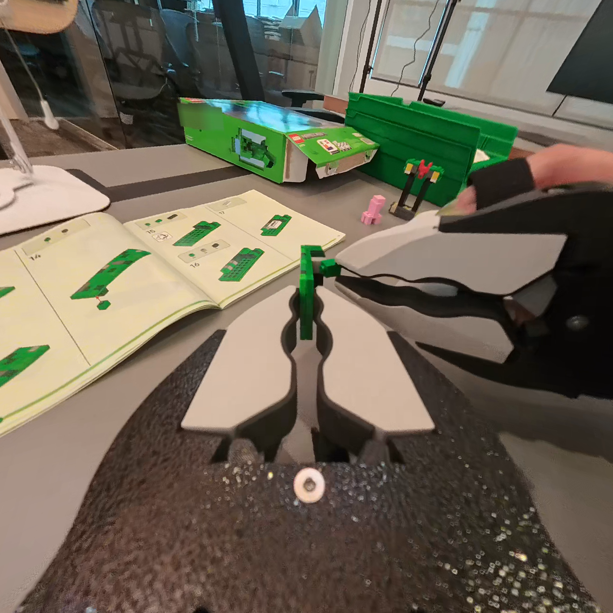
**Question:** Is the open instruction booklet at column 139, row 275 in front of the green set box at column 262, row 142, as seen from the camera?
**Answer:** Yes.

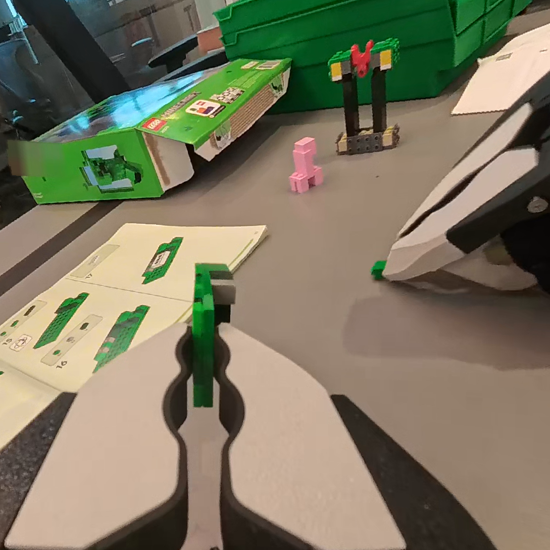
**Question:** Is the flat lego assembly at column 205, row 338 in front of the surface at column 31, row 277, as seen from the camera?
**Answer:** Yes.

